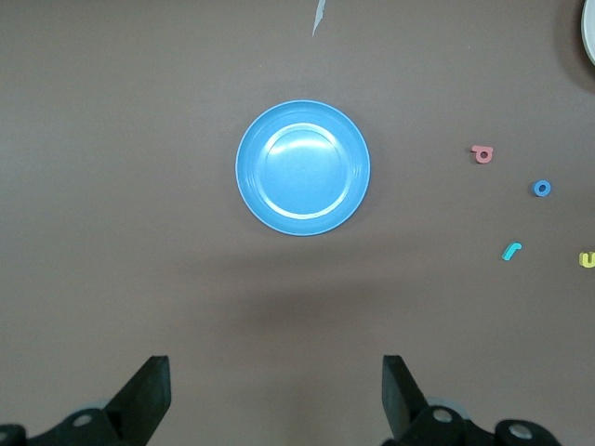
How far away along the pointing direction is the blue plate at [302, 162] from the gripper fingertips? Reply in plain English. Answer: Around 0.393 m to go.
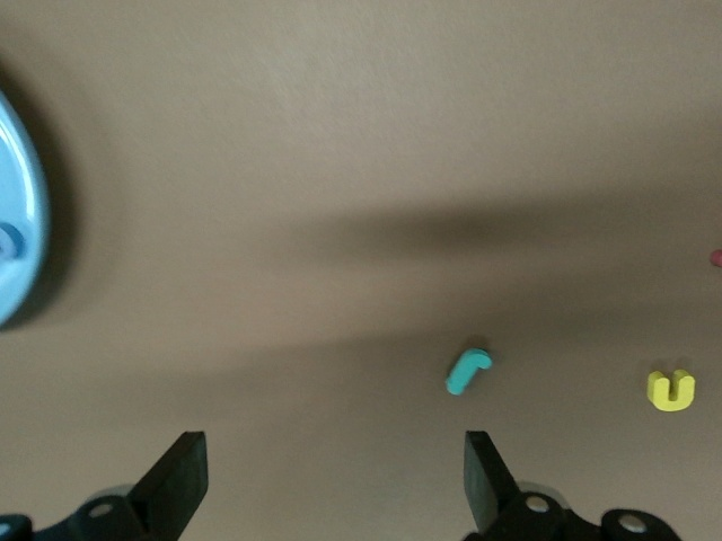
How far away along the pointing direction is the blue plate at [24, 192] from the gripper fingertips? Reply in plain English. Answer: Around 0.097 m to go.
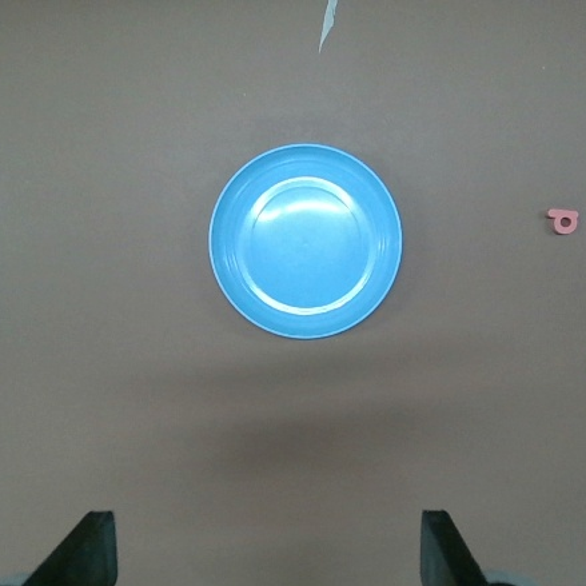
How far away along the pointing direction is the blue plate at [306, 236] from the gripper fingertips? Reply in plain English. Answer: Around 0.394 m to go.
